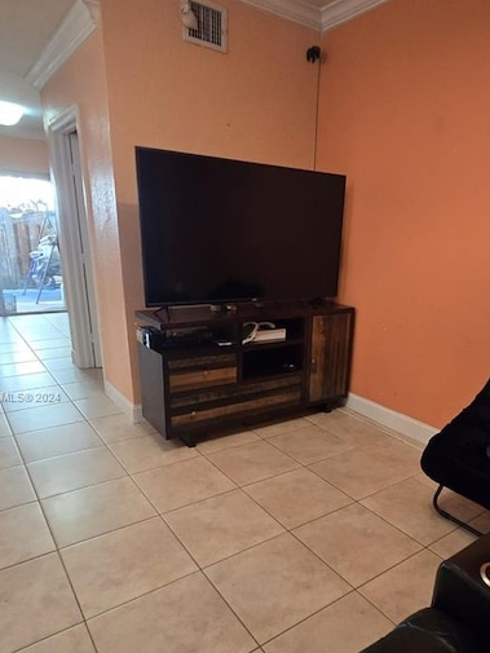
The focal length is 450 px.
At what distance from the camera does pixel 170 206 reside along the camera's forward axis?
269 cm

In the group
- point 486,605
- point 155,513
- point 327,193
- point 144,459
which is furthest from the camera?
point 327,193

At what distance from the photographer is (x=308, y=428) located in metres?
3.11

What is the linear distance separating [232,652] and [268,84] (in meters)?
3.38

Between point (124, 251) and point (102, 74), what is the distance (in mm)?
961

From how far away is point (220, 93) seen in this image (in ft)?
10.5

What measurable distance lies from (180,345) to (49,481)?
1.02 meters

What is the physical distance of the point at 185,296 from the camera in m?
2.81

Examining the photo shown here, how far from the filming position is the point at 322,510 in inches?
83.2

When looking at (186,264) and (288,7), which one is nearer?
(186,264)

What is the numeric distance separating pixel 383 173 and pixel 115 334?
2.15 m

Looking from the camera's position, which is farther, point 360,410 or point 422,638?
point 360,410

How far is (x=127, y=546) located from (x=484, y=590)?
1524mm

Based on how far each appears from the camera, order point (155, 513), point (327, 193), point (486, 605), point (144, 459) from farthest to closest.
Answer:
point (327, 193)
point (144, 459)
point (155, 513)
point (486, 605)

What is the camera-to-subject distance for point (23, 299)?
774 cm

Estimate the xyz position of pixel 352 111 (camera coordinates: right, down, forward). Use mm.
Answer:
(764, -1435, 3269)

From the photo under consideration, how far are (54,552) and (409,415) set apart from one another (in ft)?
7.26

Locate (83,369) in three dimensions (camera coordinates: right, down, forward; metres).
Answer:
(-1.51, 0.46, 4.51)

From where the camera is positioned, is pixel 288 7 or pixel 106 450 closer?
pixel 106 450

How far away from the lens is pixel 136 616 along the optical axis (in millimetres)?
1532

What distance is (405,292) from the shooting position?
2903 mm

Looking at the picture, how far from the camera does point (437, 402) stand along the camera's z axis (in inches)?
106

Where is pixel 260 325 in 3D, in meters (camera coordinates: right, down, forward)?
(0.12, 0.02, 3.03)
